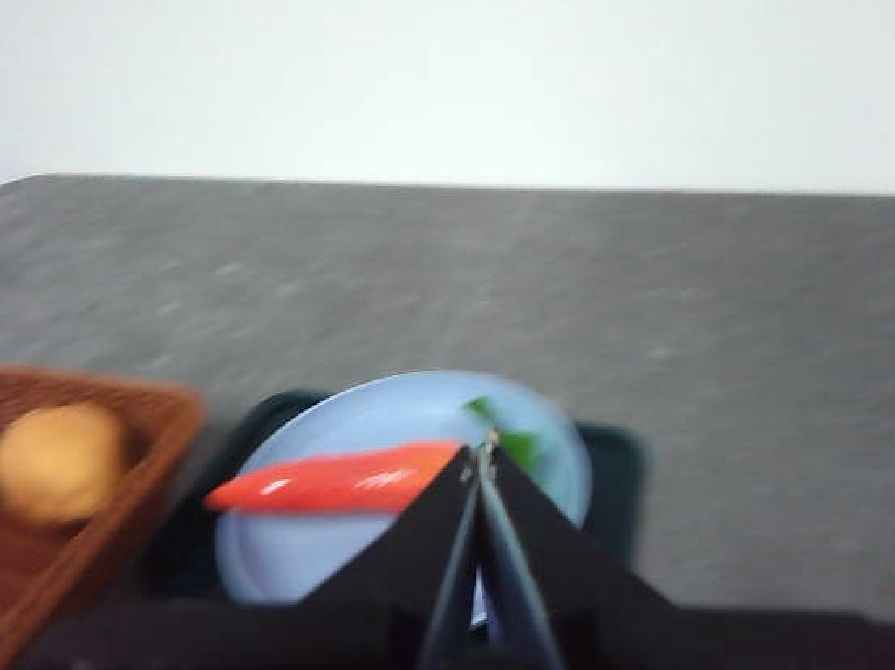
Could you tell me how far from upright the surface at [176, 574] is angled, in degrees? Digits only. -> 89
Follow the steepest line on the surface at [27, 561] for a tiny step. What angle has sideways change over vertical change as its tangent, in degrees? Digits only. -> 89
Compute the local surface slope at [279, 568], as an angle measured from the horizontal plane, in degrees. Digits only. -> 17
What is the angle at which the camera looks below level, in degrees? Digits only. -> 35
